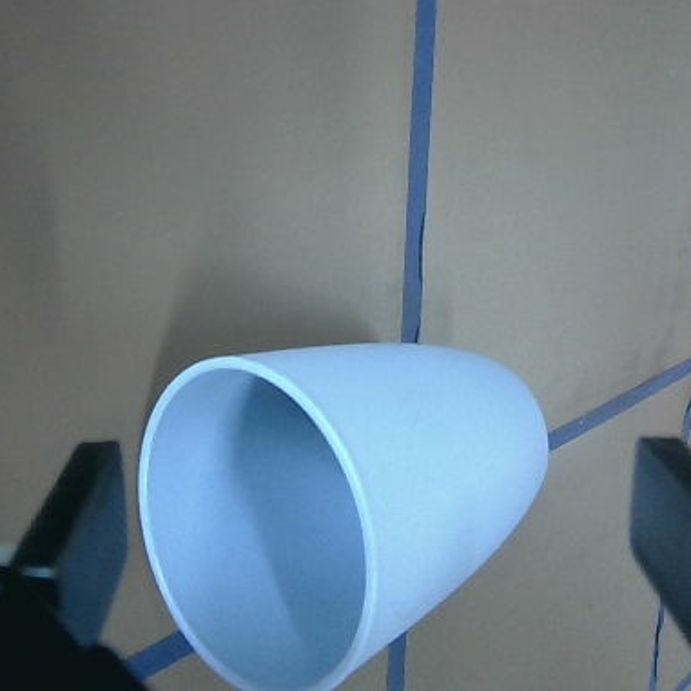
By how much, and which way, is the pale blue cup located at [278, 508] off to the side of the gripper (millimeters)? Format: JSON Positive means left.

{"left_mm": 24}

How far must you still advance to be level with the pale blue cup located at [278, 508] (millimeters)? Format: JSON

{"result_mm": 78}

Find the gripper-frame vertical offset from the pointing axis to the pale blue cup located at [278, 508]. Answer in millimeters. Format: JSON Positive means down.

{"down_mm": 53}

